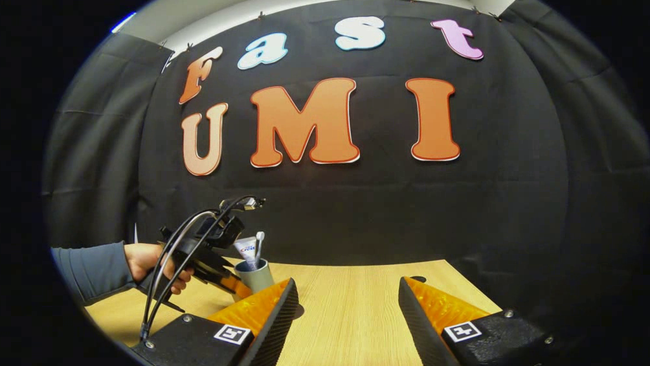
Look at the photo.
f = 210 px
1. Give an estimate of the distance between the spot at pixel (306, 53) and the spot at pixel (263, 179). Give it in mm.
521 millimetres
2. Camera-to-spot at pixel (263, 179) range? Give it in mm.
654 millimetres
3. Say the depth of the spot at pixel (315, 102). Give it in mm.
591 millimetres
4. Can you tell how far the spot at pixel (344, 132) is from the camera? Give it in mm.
578 millimetres
